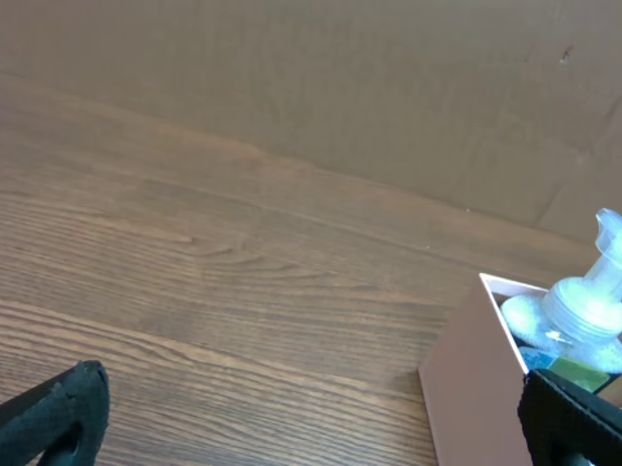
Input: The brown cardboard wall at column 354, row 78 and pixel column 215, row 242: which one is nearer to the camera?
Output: pixel column 215, row 242
